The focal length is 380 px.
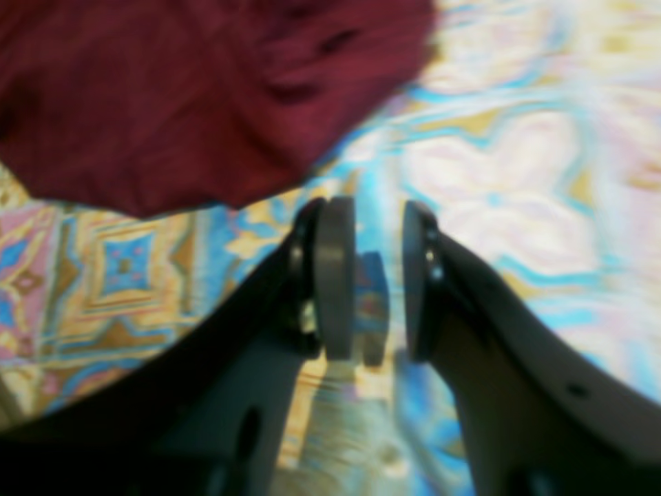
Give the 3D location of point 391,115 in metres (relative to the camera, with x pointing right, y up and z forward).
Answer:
(0.027, 0.058, 0.162)

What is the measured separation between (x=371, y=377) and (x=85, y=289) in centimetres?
14.8

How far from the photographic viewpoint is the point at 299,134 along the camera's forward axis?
0.537 ft

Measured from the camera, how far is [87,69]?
0.207 metres

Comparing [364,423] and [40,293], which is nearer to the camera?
[364,423]

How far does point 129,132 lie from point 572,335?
0.214 meters

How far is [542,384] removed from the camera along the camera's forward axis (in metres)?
0.053

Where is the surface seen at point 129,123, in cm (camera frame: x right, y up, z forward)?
(-9.7, 6.1, 19.6)

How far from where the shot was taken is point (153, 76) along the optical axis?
194 mm

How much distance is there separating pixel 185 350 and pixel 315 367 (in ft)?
0.300

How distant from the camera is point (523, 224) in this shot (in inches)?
5.32

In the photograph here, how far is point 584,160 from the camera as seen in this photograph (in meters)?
0.132

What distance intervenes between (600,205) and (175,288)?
18.0cm

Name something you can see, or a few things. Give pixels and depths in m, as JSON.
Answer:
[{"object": "t-shirt", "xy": [158, 90], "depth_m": 0.193}]

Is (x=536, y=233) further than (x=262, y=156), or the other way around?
(x=262, y=156)

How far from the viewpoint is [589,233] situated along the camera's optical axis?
12.7cm

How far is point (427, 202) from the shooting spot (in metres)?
0.149

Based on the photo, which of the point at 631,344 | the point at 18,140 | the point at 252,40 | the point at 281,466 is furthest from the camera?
the point at 18,140
